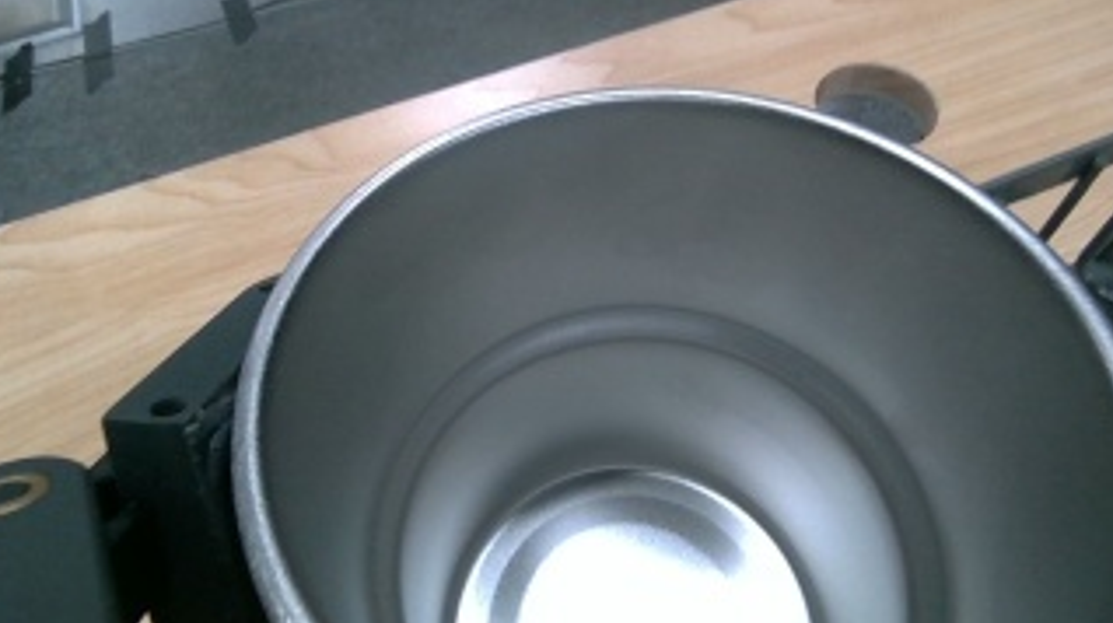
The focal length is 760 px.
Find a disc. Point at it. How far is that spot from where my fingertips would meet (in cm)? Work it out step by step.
Where the fingertips would meet: at (649, 308), depth: about 11.2 cm
Disc: at (869, 96), depth: about 31.4 cm
Forward = object depth - fingertip depth = 31.4 - 11.2 = 20.2 cm
Right of the fingertips: about 11.0 cm
Down from the fingertips: about -8.4 cm
Distance = sqrt(forward^2 + right^2 + down^2) = sqrt(20.2^2 + 11.0^2 + (-8.4)^2) = 24.5 cm
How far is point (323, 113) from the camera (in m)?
1.267
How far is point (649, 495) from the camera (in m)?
0.119
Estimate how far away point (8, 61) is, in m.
1.384
